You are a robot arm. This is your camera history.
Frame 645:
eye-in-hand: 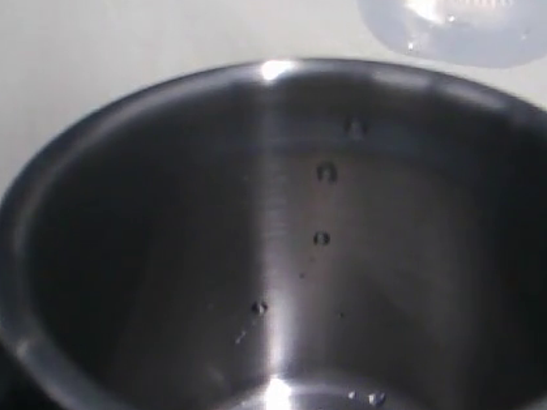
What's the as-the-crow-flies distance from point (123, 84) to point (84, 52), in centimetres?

Approximately 3.9 centimetres.

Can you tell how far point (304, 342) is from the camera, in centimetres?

Close to 11.6 centimetres.

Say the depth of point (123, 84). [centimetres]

28.2 centimetres, roughly.

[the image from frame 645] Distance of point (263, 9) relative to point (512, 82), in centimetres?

approx 14.4 centimetres

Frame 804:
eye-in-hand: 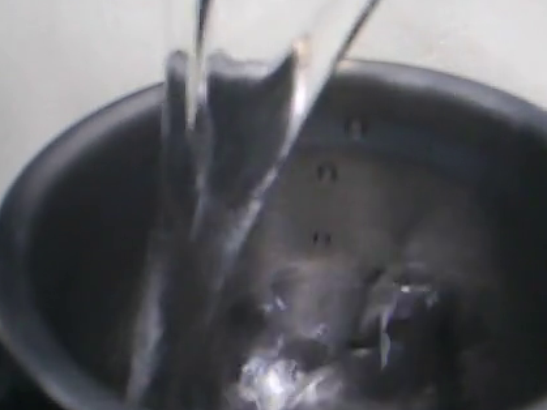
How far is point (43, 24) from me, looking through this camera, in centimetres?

It's roughly 33.1 centimetres from the lens.

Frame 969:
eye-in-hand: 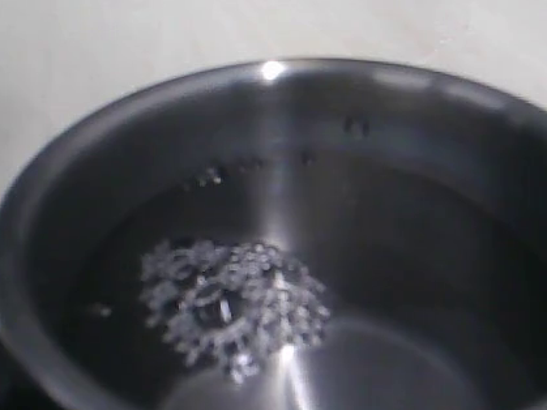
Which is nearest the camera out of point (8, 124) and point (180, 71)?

Point (8, 124), by the look of it.

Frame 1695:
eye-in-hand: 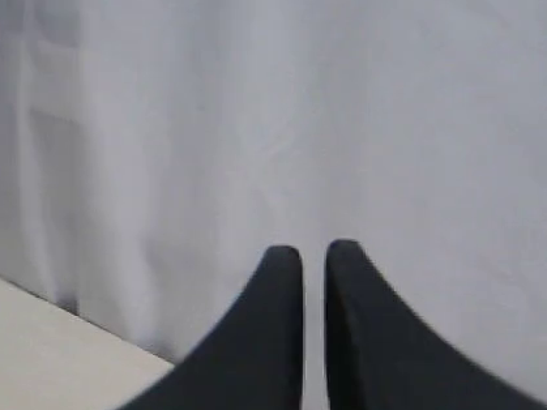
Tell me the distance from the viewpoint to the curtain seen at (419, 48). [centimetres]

I'd estimate 45.8 centimetres.

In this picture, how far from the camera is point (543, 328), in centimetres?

Maybe 46.1 centimetres.

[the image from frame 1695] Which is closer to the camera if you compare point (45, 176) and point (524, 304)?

That would be point (524, 304).

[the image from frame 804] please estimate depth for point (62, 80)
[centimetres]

Looks like 28.2 centimetres.

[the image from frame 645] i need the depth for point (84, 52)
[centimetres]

Approximately 30.6 centimetres.

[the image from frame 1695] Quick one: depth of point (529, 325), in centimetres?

46.6 centimetres.

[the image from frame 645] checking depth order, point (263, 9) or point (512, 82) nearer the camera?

Point (512, 82) is closer.

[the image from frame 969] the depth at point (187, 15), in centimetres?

Close to 34.7 centimetres.

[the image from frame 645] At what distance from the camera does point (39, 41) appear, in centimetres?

Close to 31.4 centimetres.

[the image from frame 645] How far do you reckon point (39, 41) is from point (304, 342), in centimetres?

It comes to 25.4 centimetres.

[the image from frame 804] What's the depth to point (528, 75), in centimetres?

Close to 30.1 centimetres.

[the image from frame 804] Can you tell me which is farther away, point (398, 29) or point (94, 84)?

The farther one is point (398, 29).

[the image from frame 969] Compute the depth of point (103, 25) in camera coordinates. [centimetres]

It's 33.2 centimetres away.

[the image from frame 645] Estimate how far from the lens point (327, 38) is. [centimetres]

32.9 centimetres or so.

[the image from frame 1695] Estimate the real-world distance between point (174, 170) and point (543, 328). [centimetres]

33.9 centimetres

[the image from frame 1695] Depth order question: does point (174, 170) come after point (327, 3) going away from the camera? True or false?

true

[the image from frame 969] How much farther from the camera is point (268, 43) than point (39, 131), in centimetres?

Estimated 7.1 centimetres.

